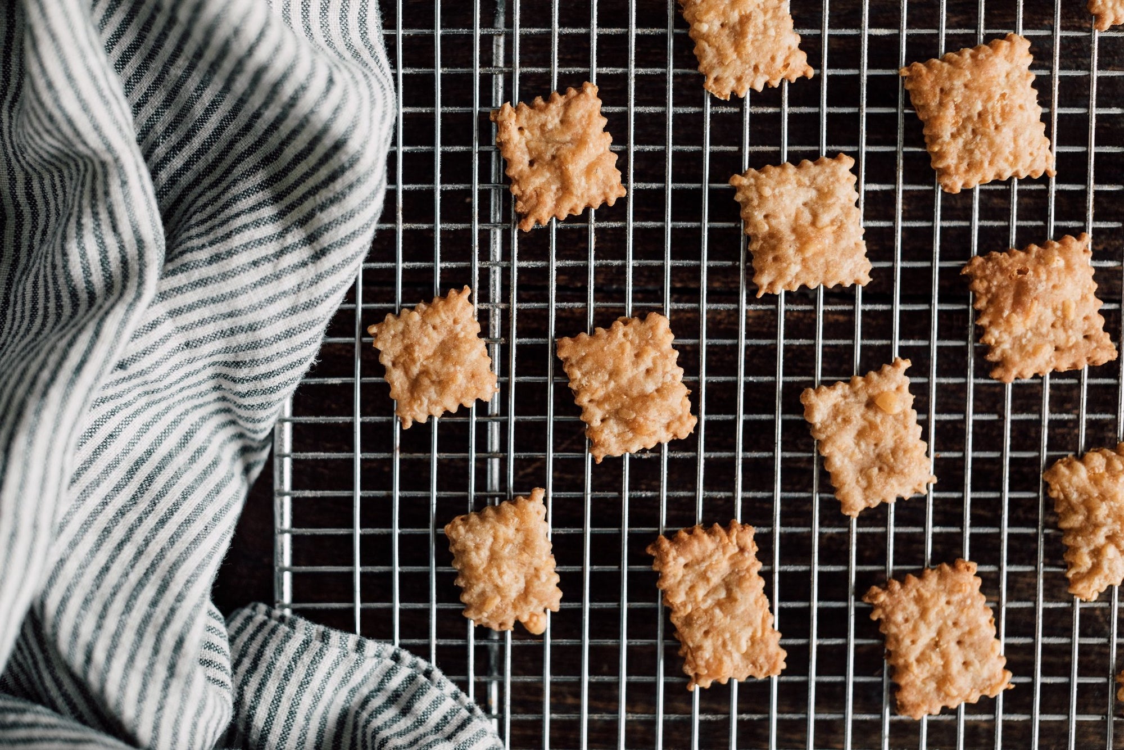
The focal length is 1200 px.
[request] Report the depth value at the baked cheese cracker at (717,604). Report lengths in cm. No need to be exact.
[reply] About 31 cm
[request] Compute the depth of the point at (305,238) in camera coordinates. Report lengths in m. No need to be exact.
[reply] About 0.28 m
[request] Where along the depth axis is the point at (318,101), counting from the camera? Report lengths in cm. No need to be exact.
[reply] About 27 cm
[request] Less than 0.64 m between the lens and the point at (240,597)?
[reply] Yes
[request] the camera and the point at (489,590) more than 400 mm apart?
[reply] No
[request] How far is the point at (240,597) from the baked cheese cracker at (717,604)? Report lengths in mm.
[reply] About 124 mm
